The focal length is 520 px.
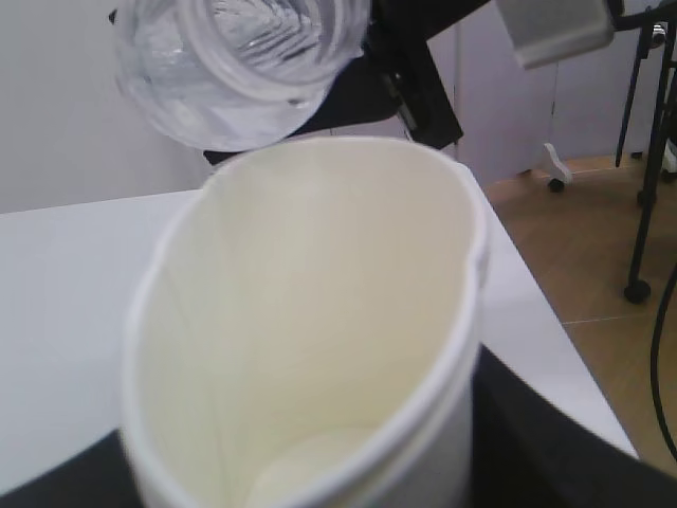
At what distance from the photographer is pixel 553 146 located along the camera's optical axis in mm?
1802

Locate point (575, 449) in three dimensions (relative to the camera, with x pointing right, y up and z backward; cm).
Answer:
(3.0, -2.7, -6.7)

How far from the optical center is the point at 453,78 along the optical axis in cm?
156.5

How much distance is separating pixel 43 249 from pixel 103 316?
13.9 centimetres

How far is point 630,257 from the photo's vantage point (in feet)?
4.761

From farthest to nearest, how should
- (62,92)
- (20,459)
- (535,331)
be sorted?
1. (62,92)
2. (535,331)
3. (20,459)

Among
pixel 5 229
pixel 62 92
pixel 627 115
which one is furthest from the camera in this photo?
pixel 627 115

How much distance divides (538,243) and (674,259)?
1.122 ft

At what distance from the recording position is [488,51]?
1556 millimetres

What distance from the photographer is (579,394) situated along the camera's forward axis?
288 mm

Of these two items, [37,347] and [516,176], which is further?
[516,176]

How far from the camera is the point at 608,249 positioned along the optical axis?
58.76 inches

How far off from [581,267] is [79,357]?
137.6cm

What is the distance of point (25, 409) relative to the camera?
0.311 meters

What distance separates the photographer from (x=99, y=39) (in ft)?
2.842

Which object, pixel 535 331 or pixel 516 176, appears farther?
pixel 516 176

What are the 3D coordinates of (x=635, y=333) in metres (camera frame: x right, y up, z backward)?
(0.686, -0.225, -1.216)

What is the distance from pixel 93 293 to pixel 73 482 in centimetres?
37.5

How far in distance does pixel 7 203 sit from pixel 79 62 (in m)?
0.255

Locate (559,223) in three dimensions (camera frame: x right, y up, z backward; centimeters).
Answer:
(68.4, 4.0, -162.3)

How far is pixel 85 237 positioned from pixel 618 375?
3.582 feet

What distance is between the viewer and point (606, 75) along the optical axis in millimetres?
1707

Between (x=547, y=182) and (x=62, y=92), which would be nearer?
(x=62, y=92)
